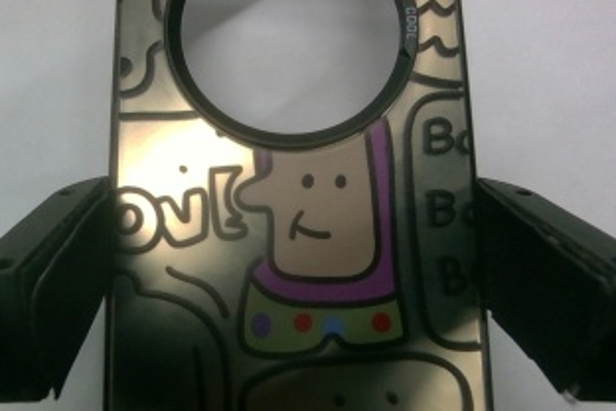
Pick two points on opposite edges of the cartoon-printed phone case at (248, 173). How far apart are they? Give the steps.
Physical size ≈ 7.1 cm
Edge pixels: (111, 173), (472, 173)
Apparent size = 472 - 111 = 361 px
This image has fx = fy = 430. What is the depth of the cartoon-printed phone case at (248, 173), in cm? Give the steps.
Depth = focal length · physical size / apparent size = 430 · 7.1 / 361 = 8.5 cm
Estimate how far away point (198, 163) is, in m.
0.084
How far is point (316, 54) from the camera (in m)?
0.121
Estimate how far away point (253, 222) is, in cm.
8.3
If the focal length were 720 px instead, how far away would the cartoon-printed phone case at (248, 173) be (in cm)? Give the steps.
Depth = focal length · physical size / apparent size = 720 · 7.1 / 361 = 14.2 cm
